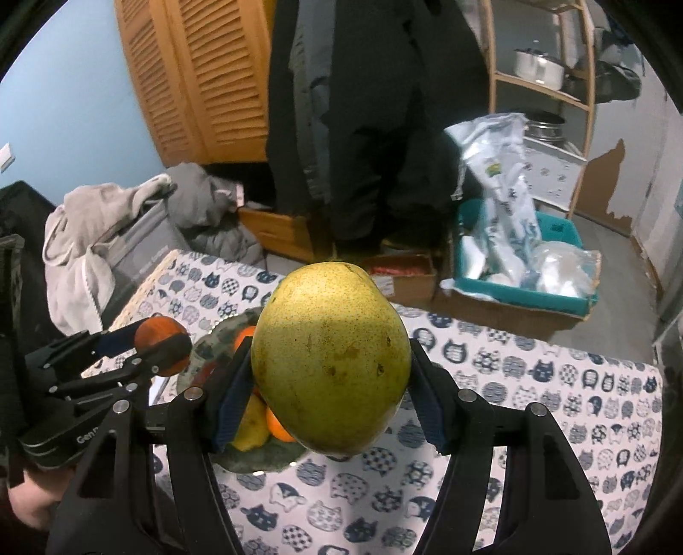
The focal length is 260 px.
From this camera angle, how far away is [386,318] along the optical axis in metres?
0.087

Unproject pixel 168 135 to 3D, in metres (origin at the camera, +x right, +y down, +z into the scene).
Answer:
(-0.655, -0.572, 0.811)

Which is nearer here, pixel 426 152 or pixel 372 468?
pixel 372 468

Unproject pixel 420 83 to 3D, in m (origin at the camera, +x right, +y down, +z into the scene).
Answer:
(0.172, -0.367, 0.381)

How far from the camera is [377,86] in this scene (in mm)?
378

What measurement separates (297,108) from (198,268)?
402mm

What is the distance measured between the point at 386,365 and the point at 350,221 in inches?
20.54

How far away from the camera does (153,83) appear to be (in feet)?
2.040

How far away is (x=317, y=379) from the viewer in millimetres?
77

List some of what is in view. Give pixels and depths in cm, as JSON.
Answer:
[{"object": "big yellow-green mango", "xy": [331, 358], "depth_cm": 7.7}, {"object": "plate", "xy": [209, 341], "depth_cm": 37.9}, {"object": "cat-print tablecloth", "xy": [534, 384], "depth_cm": 26.7}]

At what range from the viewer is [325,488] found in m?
0.229

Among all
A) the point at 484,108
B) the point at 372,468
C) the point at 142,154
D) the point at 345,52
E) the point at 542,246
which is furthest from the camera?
the point at 142,154

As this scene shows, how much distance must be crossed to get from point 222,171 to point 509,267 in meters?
1.021

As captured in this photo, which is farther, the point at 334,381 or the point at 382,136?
the point at 382,136

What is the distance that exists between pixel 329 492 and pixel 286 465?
6.9 centimetres

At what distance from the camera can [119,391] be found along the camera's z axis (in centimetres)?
8.9

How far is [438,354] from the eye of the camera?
32.8cm

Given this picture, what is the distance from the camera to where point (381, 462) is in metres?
0.241
